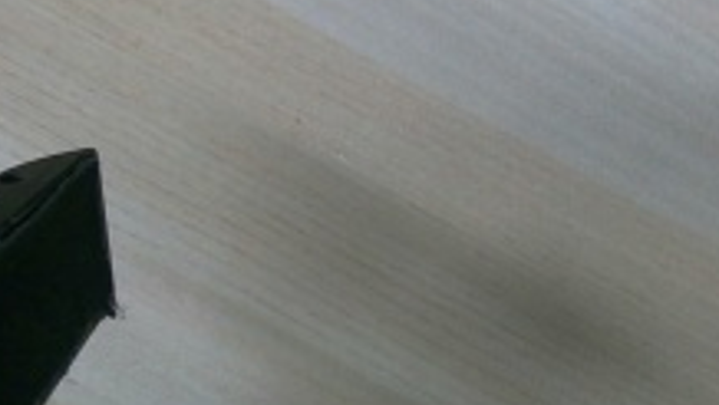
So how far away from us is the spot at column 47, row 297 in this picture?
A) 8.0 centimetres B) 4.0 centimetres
A
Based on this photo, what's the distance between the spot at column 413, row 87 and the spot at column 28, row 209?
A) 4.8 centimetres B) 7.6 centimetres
B
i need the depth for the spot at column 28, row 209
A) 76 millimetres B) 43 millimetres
A
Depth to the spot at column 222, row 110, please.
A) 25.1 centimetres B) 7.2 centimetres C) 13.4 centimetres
C
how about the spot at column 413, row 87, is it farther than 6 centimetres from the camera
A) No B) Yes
B
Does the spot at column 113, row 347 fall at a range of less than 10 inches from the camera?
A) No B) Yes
B
